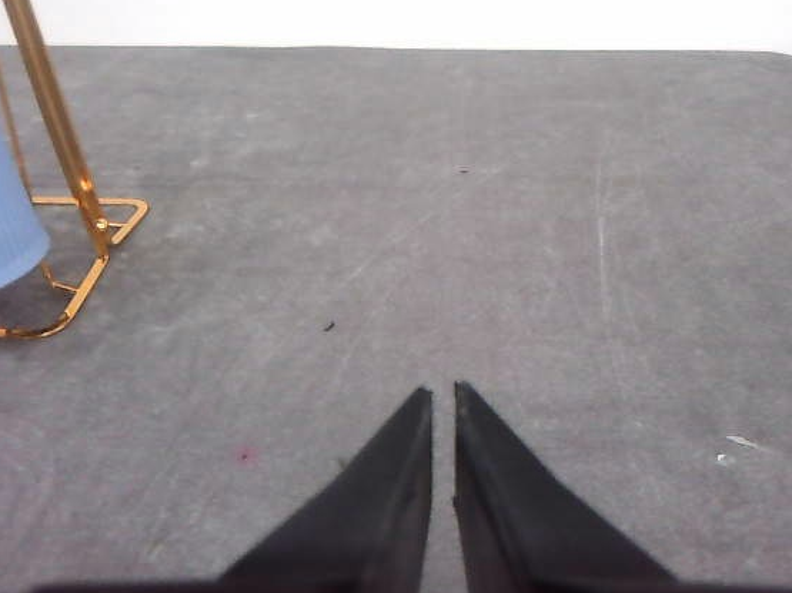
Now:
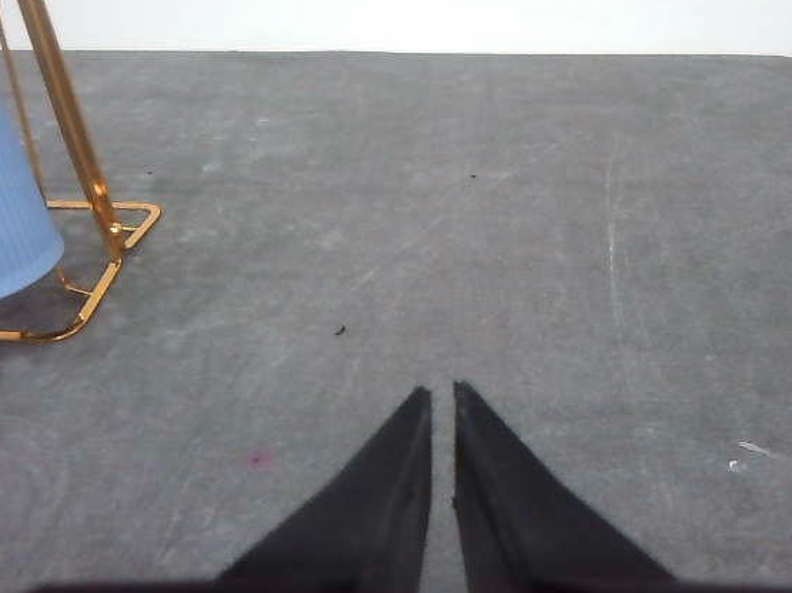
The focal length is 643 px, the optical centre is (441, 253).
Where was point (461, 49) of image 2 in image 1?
[452, 44]
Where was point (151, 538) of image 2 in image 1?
[138, 535]
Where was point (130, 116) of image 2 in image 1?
[118, 111]
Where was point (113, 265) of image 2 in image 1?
[100, 262]
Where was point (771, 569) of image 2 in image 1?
[759, 561]
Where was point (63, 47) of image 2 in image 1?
[49, 43]
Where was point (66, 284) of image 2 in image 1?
[52, 280]
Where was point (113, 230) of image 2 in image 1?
[99, 226]
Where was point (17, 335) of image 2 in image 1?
[3, 332]
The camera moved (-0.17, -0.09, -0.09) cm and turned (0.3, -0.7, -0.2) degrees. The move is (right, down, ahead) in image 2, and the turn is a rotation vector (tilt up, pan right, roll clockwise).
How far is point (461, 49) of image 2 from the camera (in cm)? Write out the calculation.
In image 1: (452, 44)
Lens distortion: small
Corrected for the turn = (452, 44) rotated by (-0.3, 0.7, 0.2) degrees = (461, 48)
Parallax in y = 48 - 49 = -1 px, too small to triangulate
Estimated depth ≈ 68.3 cm
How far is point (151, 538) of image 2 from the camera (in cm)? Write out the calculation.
In image 1: (138, 535)
Lens distortion: small
Corrected for the turn = (138, 535) rotated by (-0.3, 0.7, 0.2) degrees = (146, 536)
Parallax in x = 146 - 151 = -5 px, too small to triangulate
Estimated depth ≈ 22.2 cm
